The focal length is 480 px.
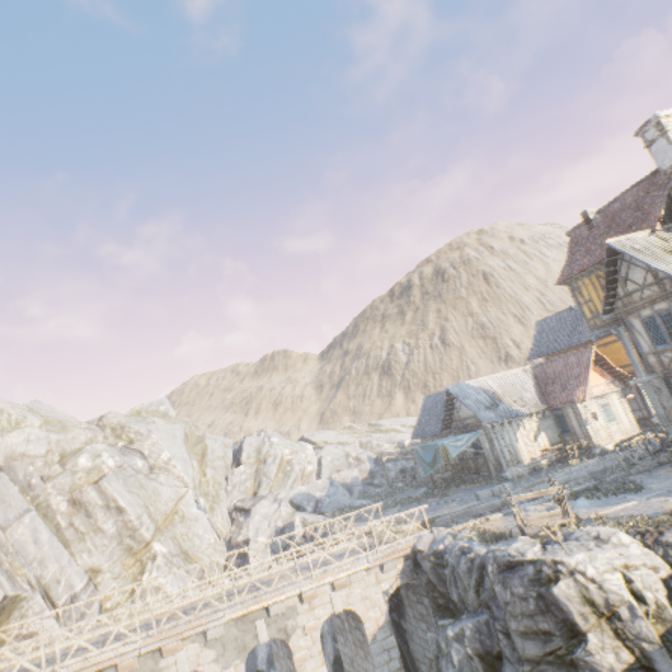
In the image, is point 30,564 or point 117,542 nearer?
point 30,564

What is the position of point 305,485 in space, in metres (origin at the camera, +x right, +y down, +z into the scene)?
(-2.73, 11.86, 39.82)

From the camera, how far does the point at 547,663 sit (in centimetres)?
1530

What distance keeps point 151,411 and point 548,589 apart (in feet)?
118

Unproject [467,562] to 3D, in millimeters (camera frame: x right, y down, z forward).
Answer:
(4421, 7860, 18352)

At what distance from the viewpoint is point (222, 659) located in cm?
1793

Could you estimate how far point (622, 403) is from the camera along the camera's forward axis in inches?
1373

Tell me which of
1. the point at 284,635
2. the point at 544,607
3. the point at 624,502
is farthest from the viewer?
the point at 624,502

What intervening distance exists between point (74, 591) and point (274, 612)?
15.2 metres

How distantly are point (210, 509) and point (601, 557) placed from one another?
29060mm

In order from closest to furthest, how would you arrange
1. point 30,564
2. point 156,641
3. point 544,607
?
point 544,607
point 156,641
point 30,564

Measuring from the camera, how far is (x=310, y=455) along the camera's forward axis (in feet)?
145

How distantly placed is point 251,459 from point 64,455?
1538 cm

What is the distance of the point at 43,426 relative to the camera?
32920 millimetres

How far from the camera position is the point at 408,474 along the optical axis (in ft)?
140

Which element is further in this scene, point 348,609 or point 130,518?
point 130,518

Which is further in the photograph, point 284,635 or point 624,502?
point 624,502

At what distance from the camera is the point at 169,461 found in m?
37.9

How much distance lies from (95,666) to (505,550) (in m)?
14.0

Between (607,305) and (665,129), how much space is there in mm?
8105

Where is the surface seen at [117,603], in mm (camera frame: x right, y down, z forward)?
(-13373, 16037, 29091)

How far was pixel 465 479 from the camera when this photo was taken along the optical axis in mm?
35016

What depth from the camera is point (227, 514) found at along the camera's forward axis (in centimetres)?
3787
